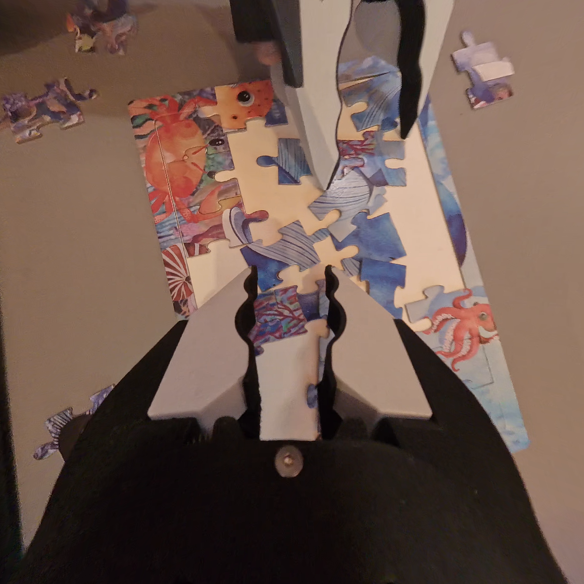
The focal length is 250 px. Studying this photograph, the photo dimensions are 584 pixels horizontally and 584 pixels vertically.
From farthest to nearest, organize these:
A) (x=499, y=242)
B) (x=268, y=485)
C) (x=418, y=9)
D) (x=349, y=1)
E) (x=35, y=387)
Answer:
(x=499, y=242) → (x=35, y=387) → (x=418, y=9) → (x=349, y=1) → (x=268, y=485)

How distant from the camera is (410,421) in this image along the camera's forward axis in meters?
0.061

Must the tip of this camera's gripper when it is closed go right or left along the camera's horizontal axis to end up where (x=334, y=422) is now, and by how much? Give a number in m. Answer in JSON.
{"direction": "right", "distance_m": 0.028}

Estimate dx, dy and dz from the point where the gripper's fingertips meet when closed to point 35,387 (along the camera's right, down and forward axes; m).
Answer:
(-0.167, 0.077, 0.007)

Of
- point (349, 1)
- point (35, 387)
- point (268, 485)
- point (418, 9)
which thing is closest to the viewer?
point (268, 485)

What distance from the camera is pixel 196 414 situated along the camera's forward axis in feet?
0.203

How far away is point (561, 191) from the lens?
0.185 metres

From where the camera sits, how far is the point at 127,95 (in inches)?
6.85

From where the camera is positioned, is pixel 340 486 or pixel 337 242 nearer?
pixel 340 486

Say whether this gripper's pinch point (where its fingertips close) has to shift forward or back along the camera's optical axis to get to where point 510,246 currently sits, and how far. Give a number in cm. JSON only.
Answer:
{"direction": "forward", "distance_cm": 2.8}

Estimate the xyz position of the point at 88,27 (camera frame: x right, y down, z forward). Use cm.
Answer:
(-14.5, -18.9, 17.5)

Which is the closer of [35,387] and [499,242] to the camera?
[35,387]

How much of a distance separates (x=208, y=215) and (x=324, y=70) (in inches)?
4.17

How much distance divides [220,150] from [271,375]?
163mm

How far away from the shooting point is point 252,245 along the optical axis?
0.172 meters

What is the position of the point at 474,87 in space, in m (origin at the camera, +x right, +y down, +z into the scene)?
(0.140, -0.156, 0.187)

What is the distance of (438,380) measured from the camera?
70 millimetres

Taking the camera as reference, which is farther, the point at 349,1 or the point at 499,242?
the point at 499,242

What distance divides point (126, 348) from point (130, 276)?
0.160 feet

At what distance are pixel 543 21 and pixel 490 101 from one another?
83 mm

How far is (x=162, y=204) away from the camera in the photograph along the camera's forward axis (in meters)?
0.171

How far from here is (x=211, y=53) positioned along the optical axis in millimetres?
179

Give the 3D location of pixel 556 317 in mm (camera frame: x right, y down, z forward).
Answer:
(193, 18, 179)

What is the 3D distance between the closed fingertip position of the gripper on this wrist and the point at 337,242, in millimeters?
44

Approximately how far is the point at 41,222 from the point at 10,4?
159mm

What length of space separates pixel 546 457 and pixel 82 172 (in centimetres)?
37.9

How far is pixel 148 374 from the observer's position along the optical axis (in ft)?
0.233
